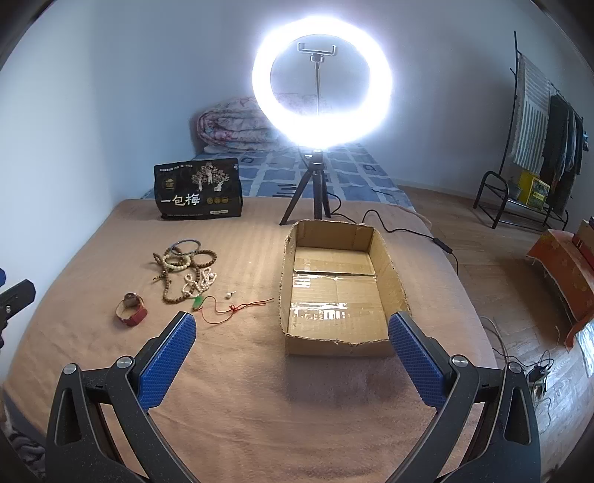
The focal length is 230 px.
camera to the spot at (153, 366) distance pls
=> Around 6.4 cm.
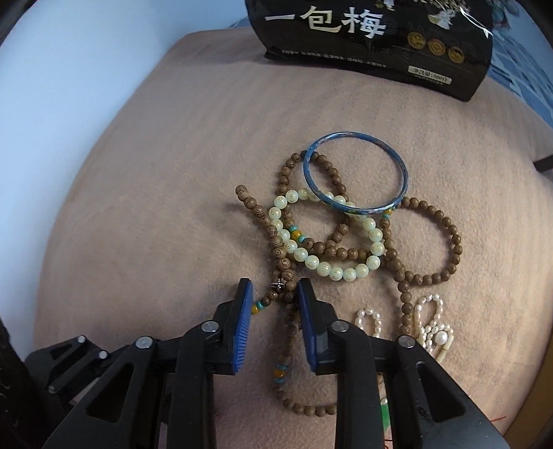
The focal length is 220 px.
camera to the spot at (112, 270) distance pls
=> Around 15.5 cm.
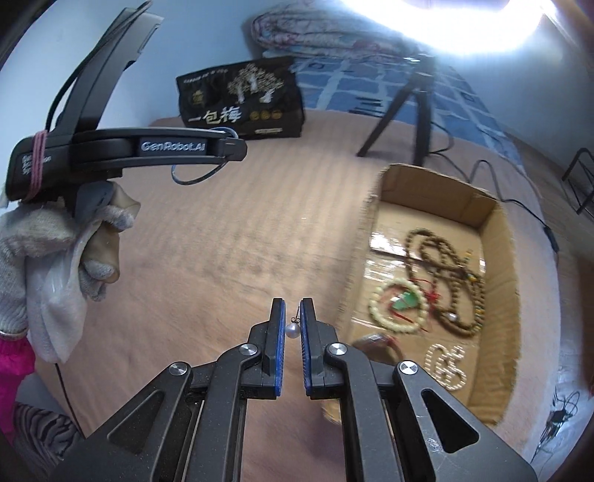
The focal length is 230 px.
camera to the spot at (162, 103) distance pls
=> Around 51.5 cm.
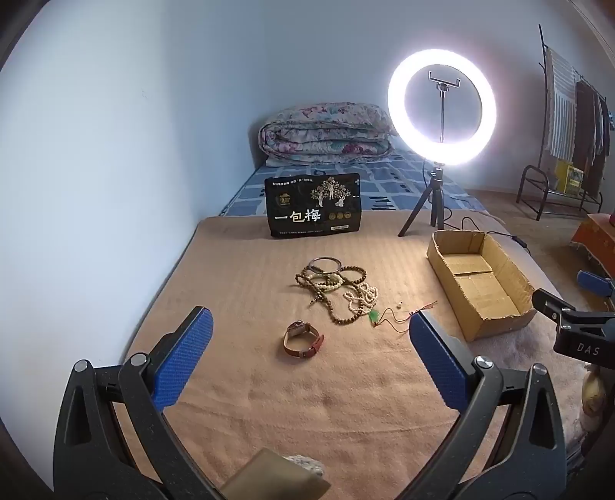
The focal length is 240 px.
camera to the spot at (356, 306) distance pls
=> Around 40.8 cm.
